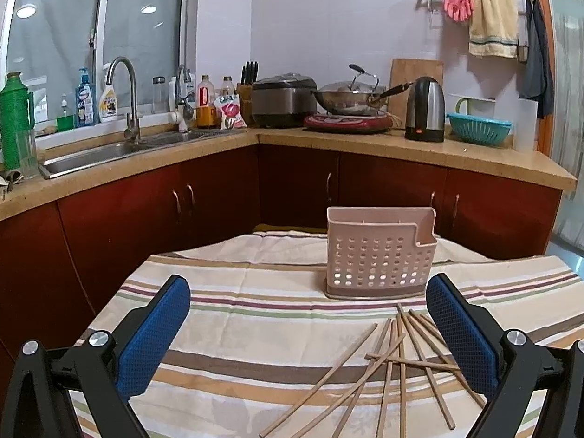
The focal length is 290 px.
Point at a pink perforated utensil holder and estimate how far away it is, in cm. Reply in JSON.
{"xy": [379, 251], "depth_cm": 42.7}
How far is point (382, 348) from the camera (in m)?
0.355
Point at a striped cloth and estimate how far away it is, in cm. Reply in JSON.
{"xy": [261, 332], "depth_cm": 38.6}
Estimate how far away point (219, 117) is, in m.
1.268
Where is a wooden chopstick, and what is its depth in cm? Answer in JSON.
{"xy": [359, 343], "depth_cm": 36.7}
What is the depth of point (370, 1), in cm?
120.2
